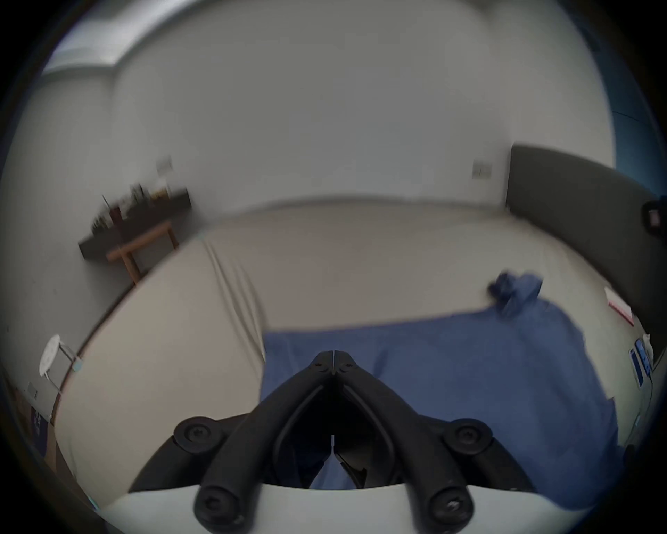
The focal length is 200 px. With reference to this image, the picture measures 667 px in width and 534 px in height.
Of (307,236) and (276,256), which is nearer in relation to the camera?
(276,256)

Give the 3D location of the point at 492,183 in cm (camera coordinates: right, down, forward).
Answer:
(112.4, -59.9, 102.7)

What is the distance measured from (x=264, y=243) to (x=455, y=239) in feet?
2.243

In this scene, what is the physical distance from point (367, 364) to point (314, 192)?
1.062 metres

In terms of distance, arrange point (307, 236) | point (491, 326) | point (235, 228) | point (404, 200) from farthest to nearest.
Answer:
point (404, 200)
point (235, 228)
point (307, 236)
point (491, 326)

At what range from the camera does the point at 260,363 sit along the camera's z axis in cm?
27.8

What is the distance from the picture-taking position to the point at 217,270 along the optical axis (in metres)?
0.540

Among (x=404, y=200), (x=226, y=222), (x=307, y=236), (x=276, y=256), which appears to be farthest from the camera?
(x=404, y=200)

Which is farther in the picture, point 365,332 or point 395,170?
point 395,170

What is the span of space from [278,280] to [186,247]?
631 mm

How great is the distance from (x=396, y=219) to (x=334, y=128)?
2.113ft

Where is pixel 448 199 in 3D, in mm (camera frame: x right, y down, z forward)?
(760, -455, 1121)

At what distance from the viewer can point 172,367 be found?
254mm

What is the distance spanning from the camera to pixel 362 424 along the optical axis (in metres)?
0.067

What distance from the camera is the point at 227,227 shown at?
0.915 metres

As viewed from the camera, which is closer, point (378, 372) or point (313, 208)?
point (378, 372)

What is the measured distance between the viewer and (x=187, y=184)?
105.7 centimetres

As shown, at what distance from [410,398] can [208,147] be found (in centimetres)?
149.6

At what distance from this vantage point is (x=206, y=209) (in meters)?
1.164

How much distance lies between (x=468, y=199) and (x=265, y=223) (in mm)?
1293

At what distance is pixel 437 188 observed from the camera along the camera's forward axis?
3.576ft

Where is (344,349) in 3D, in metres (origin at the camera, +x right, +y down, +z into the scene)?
(0.016, 0.129, 0.295)

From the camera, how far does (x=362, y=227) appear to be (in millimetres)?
749
